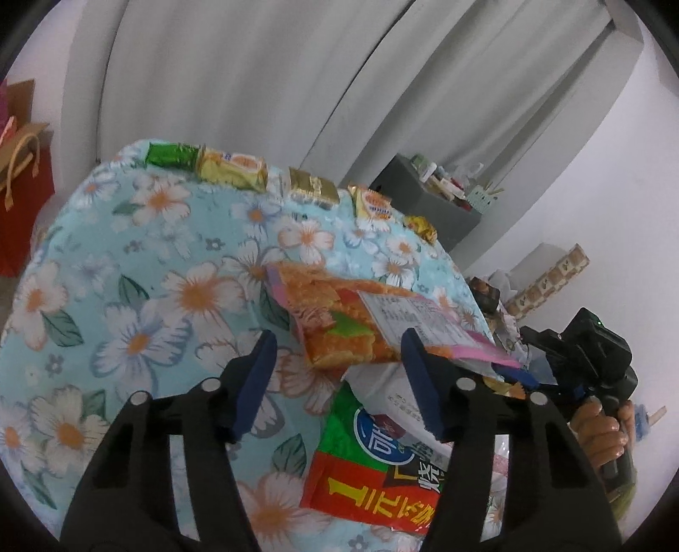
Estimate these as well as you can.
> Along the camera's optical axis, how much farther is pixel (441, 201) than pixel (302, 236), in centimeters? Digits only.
81.1
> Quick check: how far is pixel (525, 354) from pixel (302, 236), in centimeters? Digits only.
166.8
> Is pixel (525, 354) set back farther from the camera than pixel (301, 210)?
yep
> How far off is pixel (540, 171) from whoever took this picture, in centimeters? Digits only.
108.8
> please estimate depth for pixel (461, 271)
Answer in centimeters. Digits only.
152.7
